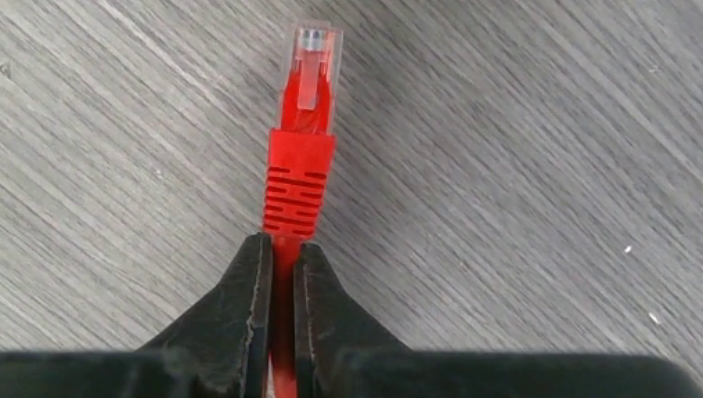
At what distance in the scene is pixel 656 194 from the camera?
6.28 inches

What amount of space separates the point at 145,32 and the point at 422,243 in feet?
0.289

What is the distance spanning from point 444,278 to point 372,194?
0.100 ft

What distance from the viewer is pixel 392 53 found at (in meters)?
0.146

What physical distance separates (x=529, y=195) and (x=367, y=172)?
42 mm

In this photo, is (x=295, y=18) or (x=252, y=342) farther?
(x=295, y=18)

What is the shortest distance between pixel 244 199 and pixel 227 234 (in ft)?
0.035

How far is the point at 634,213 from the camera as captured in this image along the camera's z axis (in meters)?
0.161

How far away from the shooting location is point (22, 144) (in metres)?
0.145

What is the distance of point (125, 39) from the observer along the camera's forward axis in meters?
0.140

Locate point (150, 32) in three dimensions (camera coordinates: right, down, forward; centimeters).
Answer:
(-4.9, -4.0, 14.0)

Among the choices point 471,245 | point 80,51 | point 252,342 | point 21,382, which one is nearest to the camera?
point 21,382

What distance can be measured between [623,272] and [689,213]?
22 mm

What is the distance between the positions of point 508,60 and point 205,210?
8.4cm

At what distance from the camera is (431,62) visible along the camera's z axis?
0.147 m

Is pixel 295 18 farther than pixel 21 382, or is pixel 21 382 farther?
pixel 295 18

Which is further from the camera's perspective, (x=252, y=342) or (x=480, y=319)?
(x=480, y=319)

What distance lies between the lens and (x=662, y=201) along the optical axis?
160mm

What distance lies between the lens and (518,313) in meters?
0.167

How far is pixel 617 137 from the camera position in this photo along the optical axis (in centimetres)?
15.5

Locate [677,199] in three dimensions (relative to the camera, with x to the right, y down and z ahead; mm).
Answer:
(83, 0, 160)

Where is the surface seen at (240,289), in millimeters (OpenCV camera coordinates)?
(-20, 16, 106)

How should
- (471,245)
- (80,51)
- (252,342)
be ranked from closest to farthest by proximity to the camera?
(252,342) < (80,51) < (471,245)
